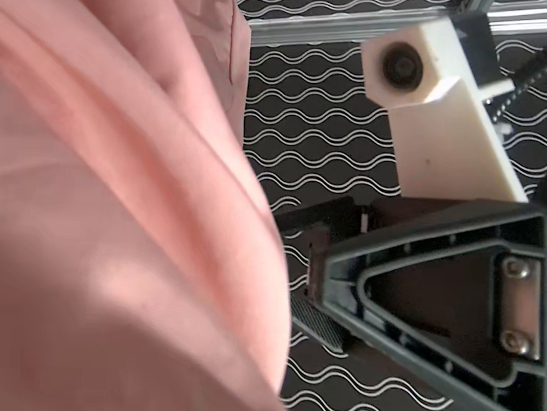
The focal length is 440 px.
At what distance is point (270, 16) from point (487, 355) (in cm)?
78.1

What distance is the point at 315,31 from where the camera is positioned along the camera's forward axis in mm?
884

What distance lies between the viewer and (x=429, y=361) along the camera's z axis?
0.184m

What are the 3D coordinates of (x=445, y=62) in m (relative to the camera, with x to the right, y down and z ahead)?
(0.068, -0.057, 0.207)

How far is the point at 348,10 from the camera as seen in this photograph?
856 mm

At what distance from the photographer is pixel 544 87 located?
0.838m

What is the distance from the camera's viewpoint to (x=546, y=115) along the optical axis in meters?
0.827

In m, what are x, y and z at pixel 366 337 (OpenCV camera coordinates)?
(0.030, 0.043, 0.186)

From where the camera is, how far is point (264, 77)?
0.887 metres

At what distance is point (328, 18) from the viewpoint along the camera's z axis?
870mm

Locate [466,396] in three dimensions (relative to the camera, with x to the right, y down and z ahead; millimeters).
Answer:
(59, 57, 183)

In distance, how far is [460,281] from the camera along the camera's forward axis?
0.184m

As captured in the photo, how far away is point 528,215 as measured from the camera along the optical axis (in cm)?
17.5

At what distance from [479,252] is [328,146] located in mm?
678
